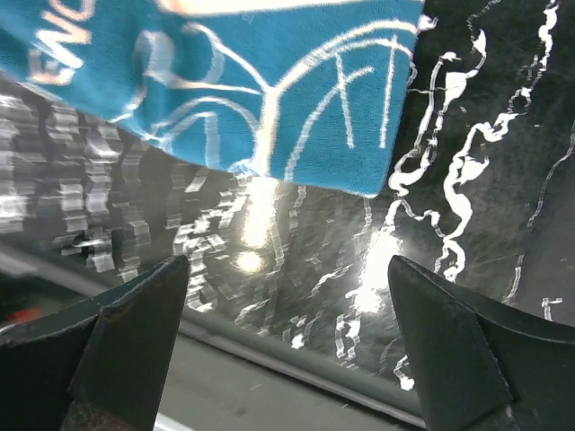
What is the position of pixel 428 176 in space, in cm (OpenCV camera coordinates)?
(10.5, -3.3, 26.8)

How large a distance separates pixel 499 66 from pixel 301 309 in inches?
9.72

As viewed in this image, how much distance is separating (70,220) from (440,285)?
403 millimetres

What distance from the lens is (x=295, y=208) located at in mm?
306

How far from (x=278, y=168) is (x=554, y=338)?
0.738 feet

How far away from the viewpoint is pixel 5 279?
41.4cm

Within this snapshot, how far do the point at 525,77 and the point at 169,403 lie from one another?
1.511ft

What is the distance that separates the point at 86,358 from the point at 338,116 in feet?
0.703

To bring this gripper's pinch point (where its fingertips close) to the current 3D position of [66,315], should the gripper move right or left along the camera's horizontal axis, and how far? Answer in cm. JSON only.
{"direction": "left", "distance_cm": 5.4}

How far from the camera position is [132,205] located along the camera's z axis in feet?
1.169

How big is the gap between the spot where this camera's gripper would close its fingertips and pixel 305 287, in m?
0.178

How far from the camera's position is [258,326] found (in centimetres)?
34.6

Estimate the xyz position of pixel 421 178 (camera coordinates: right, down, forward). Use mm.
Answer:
(100, -32, 269)

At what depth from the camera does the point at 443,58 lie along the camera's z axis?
0.808ft

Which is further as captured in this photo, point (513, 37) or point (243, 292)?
point (243, 292)

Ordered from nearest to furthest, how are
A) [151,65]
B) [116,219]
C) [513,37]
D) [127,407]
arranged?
[127,407] → [513,37] → [151,65] → [116,219]

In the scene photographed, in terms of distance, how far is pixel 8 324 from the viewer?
1.365 feet

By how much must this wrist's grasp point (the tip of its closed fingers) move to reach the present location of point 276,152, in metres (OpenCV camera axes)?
(-0.010, -0.071, 0.120)

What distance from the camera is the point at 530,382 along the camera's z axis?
0.062 m

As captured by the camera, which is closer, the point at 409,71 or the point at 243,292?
the point at 409,71

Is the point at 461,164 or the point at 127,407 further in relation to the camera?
the point at 461,164

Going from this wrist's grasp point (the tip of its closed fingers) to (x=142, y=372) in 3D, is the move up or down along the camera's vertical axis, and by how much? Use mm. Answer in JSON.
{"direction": "down", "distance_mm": 26}

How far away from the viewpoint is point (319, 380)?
34.1 centimetres

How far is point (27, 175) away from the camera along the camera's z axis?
1.277 ft

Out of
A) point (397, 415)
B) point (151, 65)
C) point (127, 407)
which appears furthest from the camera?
point (397, 415)

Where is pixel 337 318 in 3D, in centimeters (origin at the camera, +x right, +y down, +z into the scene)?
(4.2, 9.0, 31.9)

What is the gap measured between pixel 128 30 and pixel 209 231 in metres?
0.177
